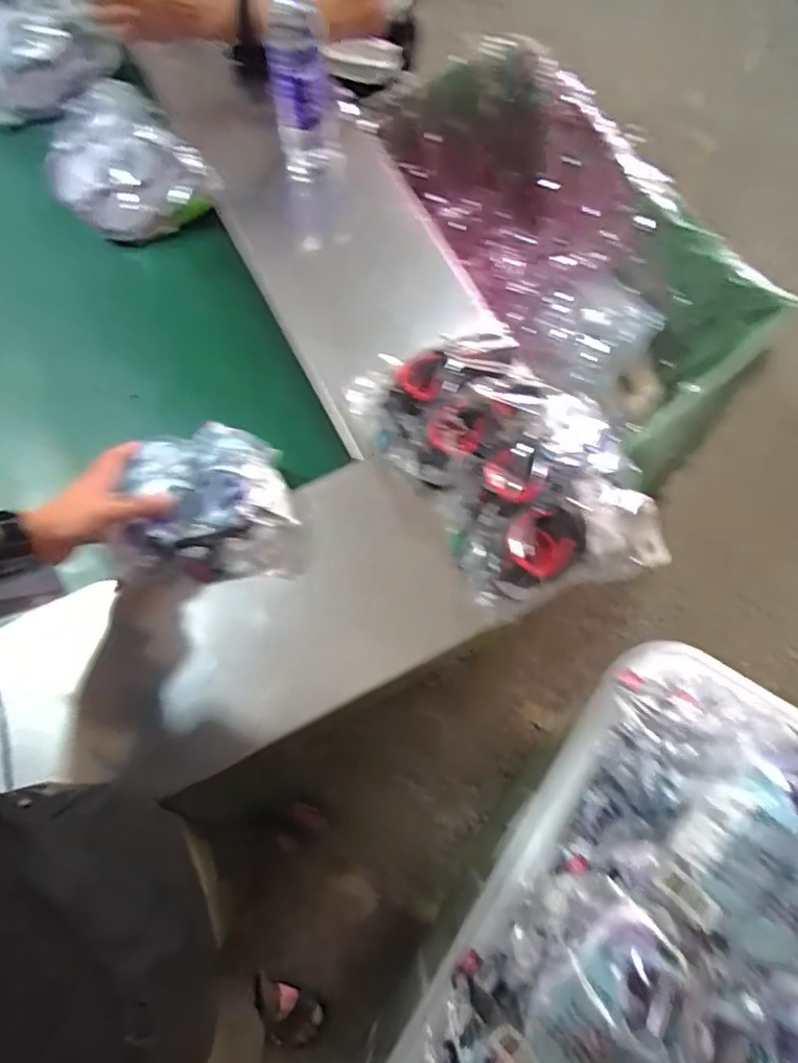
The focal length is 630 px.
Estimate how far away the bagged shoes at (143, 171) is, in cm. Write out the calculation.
Edge pixels: (66, 105), (179, 231)
Physical size ≈ 22.7 cm
Size in pixels = √((179 − 66)² + (231 − 105)²) = 169 px
Distance = focal length × physical size / size in pixels = 630 × 22.7 / 169 = 84.6 cm
